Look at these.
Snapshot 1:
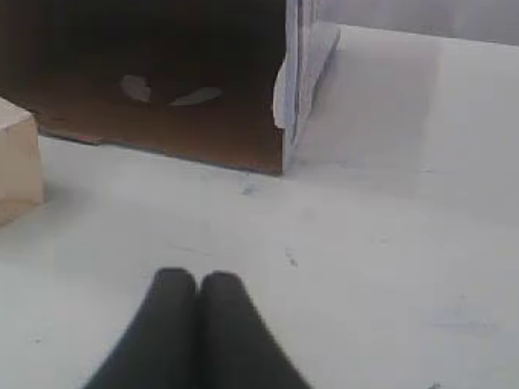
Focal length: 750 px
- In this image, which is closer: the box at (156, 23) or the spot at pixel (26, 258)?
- the spot at pixel (26, 258)
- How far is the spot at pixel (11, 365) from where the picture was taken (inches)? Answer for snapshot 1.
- approximately 13.8 in
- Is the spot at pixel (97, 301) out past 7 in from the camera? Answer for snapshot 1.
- yes
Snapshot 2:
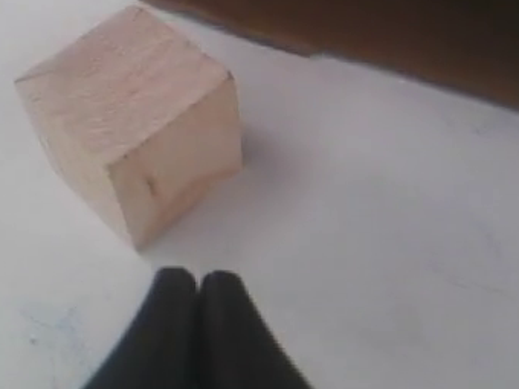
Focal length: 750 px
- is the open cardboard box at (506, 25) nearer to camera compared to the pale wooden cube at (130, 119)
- no
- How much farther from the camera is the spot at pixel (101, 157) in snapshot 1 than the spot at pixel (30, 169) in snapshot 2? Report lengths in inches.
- 6.6 in
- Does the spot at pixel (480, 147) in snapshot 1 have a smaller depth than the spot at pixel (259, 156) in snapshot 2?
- no
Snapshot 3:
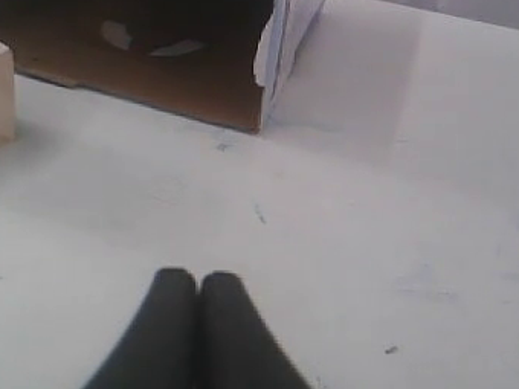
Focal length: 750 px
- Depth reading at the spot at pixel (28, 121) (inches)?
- approximately 18.3 in
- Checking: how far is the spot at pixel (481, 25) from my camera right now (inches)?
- approximately 27.4 in
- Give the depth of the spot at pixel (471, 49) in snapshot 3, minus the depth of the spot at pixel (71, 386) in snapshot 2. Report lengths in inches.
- 14.4 in
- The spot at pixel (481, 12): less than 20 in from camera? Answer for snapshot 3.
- no
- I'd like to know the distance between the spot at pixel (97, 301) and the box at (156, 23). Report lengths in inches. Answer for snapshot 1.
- approximately 14.1 in
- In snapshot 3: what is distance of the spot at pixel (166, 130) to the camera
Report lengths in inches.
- approximately 18.8 in
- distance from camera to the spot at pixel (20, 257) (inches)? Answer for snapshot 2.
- approximately 12.3 in
